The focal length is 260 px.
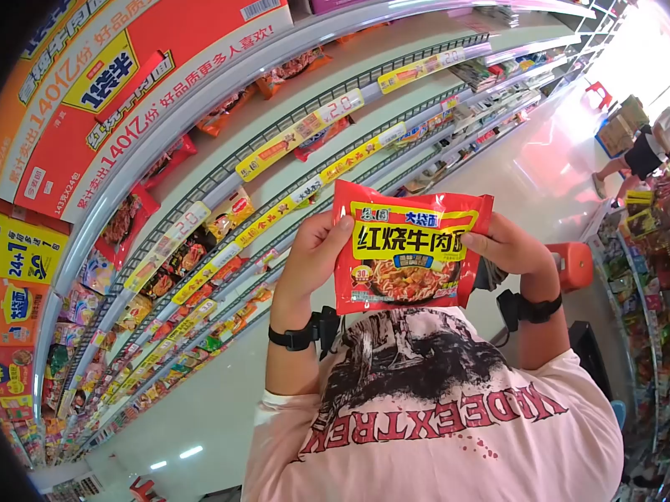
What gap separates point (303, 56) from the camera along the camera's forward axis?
16.79 inches

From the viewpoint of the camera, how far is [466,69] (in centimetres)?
73.2

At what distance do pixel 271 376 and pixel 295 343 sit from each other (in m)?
0.082

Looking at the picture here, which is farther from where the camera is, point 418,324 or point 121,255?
point 121,255

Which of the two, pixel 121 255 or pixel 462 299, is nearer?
pixel 462 299

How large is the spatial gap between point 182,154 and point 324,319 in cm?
44.3

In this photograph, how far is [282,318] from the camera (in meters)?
0.337

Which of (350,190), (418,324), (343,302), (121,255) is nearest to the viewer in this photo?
(350,190)

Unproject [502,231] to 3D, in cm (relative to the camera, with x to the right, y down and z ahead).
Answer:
(20.6, -2.6, 27.1)

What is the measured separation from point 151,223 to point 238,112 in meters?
0.304

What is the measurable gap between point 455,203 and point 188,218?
467 mm

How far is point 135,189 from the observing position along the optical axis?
17.06 inches

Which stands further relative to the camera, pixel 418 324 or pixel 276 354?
pixel 418 324

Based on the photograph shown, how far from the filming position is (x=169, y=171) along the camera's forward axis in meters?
0.454

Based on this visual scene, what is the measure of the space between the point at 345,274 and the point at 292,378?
0.619ft

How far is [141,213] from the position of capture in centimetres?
43.5

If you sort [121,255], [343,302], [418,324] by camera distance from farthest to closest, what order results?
1. [121,255]
2. [418,324]
3. [343,302]

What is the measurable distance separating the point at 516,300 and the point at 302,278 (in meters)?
0.318

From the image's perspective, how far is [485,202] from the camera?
0.269 meters

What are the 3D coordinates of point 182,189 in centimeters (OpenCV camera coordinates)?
(-33.5, -13.5, 47.8)

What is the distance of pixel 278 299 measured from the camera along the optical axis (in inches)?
13.21

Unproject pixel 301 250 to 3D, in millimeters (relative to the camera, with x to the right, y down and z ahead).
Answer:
(-40, -1, 309)

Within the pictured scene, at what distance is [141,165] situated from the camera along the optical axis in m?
0.270
